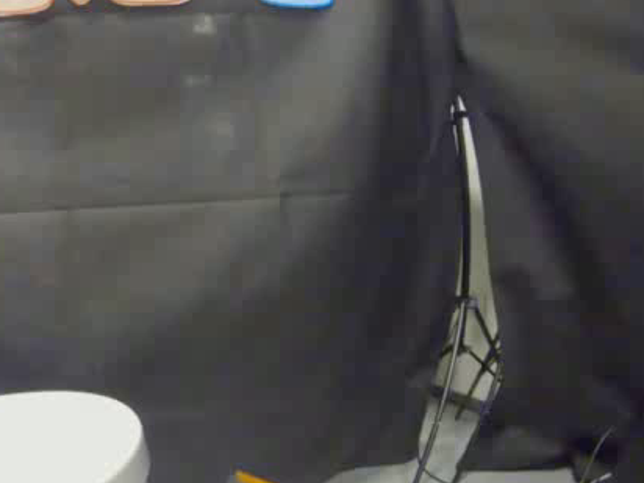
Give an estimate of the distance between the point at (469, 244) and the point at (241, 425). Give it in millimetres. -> 632mm.
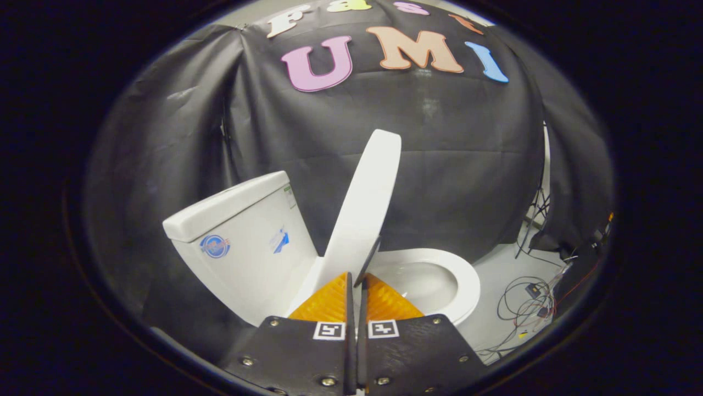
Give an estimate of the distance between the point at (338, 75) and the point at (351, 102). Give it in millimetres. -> 163mm.
